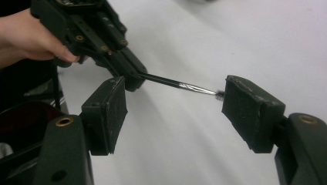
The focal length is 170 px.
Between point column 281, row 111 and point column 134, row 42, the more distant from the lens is point column 134, row 42.
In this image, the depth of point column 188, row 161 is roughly 7.5 in.
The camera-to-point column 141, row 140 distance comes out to 8.7 in.
